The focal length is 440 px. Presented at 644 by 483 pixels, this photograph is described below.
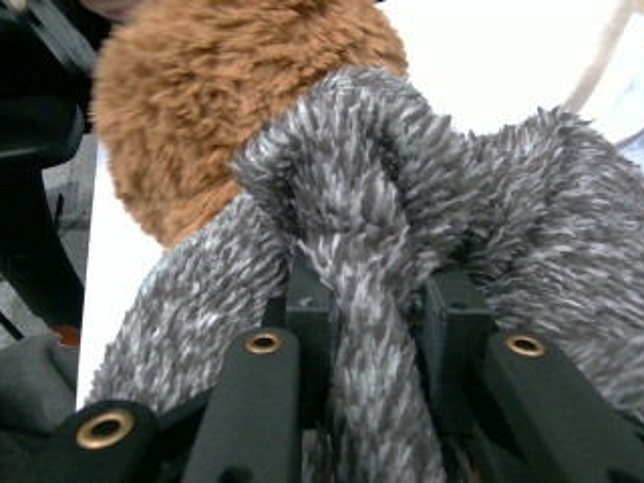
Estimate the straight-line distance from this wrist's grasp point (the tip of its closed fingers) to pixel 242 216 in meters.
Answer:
0.03

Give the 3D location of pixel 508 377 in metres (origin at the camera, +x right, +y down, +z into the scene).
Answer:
(0.027, 0.020, 0.063)

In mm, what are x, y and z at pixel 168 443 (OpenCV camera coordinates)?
(-23, 30, 66)

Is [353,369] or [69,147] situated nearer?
[353,369]

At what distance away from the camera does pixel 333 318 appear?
0.255ft

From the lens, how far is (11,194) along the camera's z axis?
396 mm

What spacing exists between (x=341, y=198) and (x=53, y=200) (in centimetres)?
157.2

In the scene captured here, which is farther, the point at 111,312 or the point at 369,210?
the point at 111,312

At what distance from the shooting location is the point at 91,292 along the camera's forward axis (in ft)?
0.96

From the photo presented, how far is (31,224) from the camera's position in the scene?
43.1 centimetres

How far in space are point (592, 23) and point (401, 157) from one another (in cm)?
43.7

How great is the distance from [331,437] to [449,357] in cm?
2.5

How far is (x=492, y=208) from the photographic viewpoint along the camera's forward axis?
0.10 m

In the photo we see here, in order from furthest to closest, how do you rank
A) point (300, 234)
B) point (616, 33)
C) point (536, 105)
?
point (536, 105)
point (616, 33)
point (300, 234)

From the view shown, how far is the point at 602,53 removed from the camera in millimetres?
205

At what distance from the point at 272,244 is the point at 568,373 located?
0.222 feet

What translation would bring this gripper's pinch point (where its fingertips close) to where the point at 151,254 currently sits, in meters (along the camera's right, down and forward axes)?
(-0.128, 0.003, 0.193)

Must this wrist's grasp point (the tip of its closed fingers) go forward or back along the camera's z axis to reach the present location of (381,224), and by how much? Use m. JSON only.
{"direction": "back", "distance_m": 0.025}

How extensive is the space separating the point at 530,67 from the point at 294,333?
0.39 metres

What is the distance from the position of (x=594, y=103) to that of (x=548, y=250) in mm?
300

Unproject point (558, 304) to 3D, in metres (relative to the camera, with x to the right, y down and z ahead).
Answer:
(0.053, 0.014, 0.097)

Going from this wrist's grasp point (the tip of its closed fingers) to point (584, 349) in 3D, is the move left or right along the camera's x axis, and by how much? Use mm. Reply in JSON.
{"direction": "right", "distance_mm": 45}

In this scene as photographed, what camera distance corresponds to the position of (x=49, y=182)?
1.46 metres

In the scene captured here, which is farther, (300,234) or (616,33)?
(616,33)

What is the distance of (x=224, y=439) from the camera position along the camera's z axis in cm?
5.2

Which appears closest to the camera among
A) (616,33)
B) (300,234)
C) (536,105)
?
(300,234)

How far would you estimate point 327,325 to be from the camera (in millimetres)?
75
